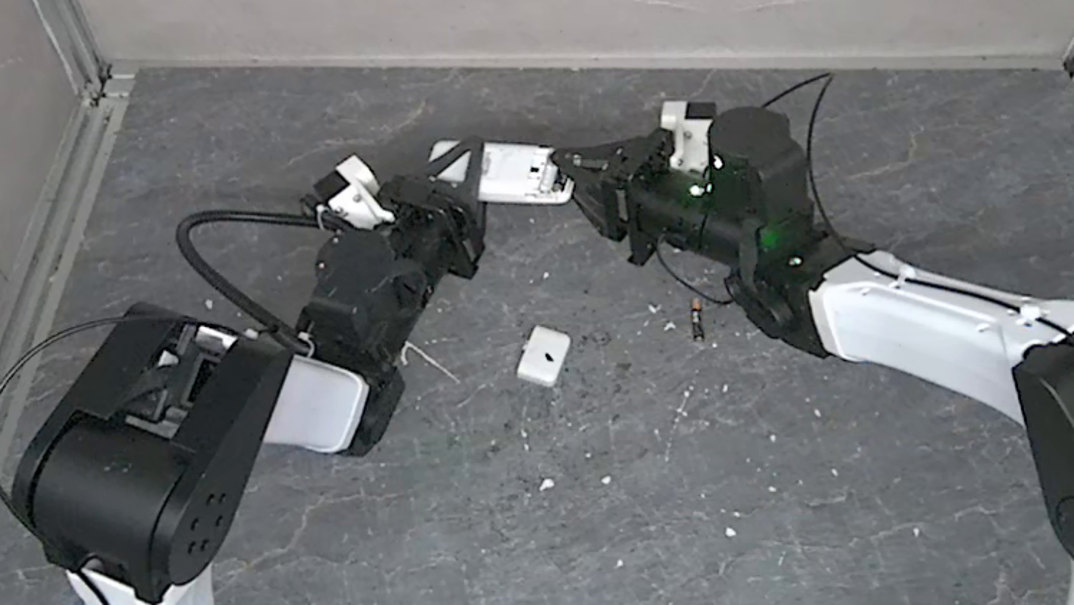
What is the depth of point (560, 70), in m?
1.226
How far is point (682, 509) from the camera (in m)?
0.895
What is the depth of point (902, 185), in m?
1.123
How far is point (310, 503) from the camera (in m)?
0.902
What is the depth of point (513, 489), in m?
0.908
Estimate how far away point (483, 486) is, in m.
0.911
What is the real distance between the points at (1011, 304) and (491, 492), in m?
0.492
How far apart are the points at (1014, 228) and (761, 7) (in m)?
0.364
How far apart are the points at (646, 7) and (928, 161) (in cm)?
35.7
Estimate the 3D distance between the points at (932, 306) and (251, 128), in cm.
79.9
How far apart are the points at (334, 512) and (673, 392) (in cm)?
32.2
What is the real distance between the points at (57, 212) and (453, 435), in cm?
53.3
